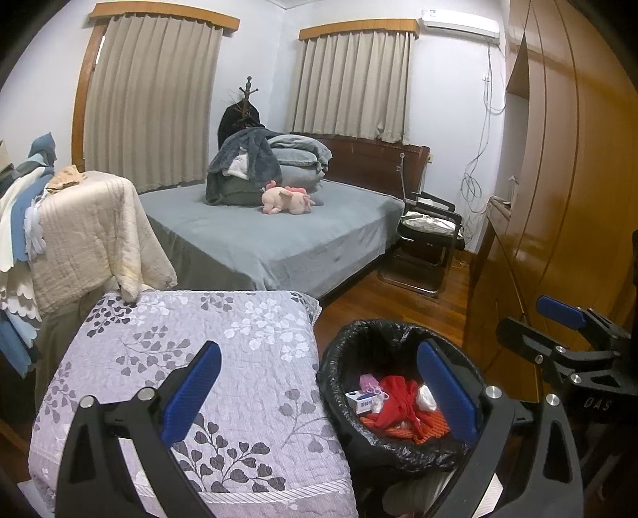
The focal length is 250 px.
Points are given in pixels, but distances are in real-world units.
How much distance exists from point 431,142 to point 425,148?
0.316 feet

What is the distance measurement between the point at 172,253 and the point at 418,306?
154.4 cm

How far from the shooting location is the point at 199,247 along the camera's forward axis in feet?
3.180

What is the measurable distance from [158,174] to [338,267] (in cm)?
218.0

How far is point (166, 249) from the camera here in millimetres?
1203

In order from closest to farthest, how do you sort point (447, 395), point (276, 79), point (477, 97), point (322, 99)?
point (447, 395), point (477, 97), point (322, 99), point (276, 79)

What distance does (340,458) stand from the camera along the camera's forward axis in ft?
0.915

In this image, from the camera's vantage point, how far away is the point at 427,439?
1.240 ft

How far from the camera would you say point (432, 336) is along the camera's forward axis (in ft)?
1.670

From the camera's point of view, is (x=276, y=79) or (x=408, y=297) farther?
(x=276, y=79)

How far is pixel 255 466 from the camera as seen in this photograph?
0.249m

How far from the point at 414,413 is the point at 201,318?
1.663ft

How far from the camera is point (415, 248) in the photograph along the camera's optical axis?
85.24 inches

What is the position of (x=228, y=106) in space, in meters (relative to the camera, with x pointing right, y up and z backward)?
(-1.106, 2.040, -2.352)

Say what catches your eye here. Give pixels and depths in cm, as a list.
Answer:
- small carton (362,401): 44.7 cm
- quilted leaf-print cover (156,342): 41.2 cm

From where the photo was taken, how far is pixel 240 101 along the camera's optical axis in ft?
7.801

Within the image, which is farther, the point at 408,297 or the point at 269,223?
the point at 408,297

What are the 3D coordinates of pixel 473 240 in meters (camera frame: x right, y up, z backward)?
(1.584, 0.324, -2.116)
